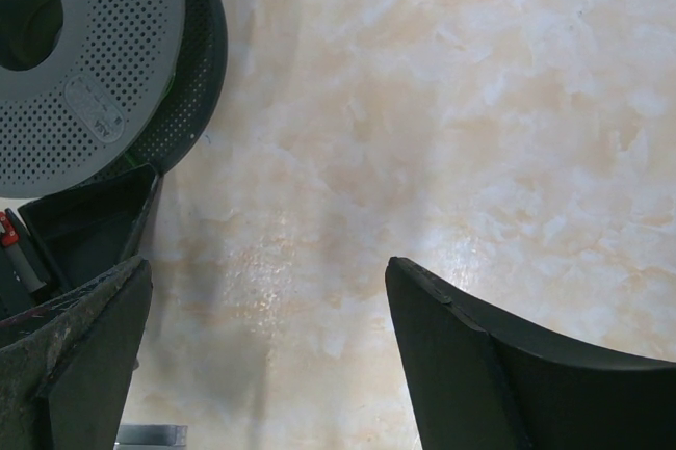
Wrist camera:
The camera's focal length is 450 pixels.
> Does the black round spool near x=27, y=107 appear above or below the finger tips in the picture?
above
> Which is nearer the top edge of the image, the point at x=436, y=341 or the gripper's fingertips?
the gripper's fingertips
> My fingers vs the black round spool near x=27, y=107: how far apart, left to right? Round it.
0.14 m to the left
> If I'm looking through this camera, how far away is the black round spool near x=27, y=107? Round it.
0.25 m
